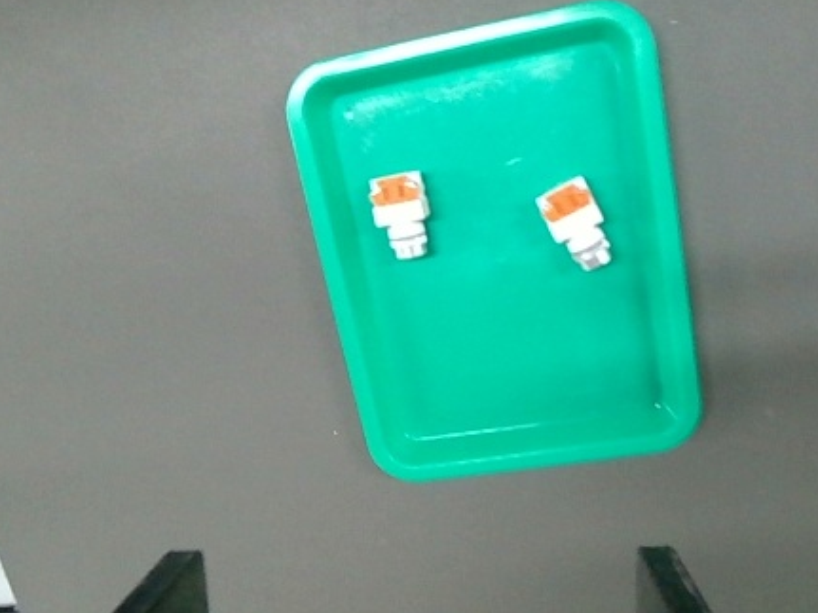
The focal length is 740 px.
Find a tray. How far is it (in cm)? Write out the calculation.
Position in the image: (500, 357)
Endpoints: (461, 31), (548, 465)
Size in the image = √((548 - 461)² + (465 - 31)²) = 443 px
Actual size ≈ 33.2 cm
Depth = focal length · actual size / size in the image = 740 · 33.2 / 443 = 55.5 cm
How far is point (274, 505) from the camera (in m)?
0.657
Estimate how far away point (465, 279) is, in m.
0.580
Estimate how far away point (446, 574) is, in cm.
65.4
